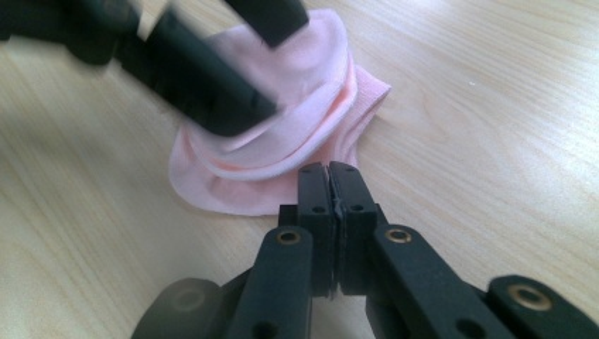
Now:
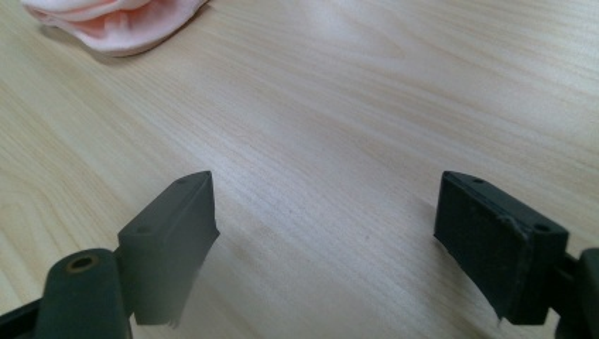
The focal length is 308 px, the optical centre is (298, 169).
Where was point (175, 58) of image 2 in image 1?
hidden
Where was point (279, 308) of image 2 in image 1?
out of view
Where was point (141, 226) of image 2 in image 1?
on the gripper
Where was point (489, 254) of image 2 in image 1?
on the gripper
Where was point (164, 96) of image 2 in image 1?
hidden
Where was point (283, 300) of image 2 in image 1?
out of view
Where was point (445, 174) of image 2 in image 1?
on the gripper
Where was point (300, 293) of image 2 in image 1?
out of view
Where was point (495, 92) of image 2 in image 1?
out of view
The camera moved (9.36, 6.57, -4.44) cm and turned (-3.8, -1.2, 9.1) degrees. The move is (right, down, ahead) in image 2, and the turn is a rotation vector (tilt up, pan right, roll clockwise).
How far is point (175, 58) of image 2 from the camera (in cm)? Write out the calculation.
Match in image 1: hidden, so can't triangulate
Estimated depth ≈ 16.6 cm
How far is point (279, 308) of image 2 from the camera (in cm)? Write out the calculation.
Match in image 1: out of view, so can't triangulate
Estimated depth ≈ 10.0 cm
